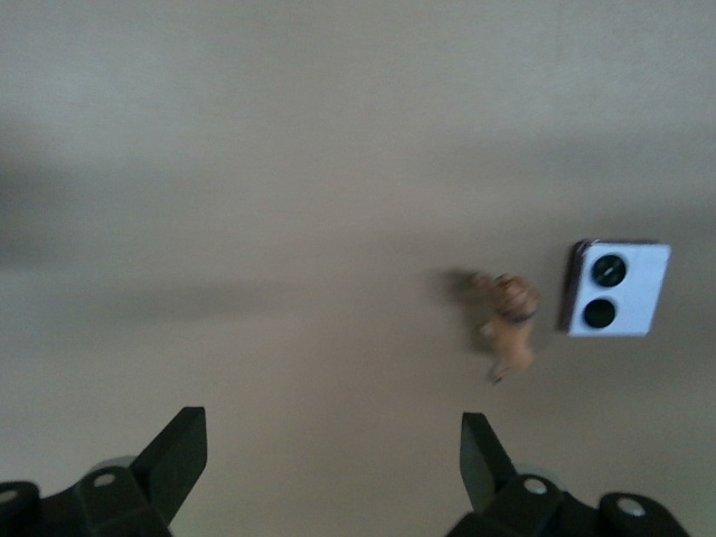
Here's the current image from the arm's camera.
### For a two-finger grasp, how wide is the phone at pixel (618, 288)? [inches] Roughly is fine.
3 inches

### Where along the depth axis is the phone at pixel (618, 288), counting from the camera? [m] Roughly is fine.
0.37 metres

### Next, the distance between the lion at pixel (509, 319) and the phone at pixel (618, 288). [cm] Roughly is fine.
12 centimetres

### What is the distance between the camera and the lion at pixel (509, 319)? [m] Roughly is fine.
0.32 metres

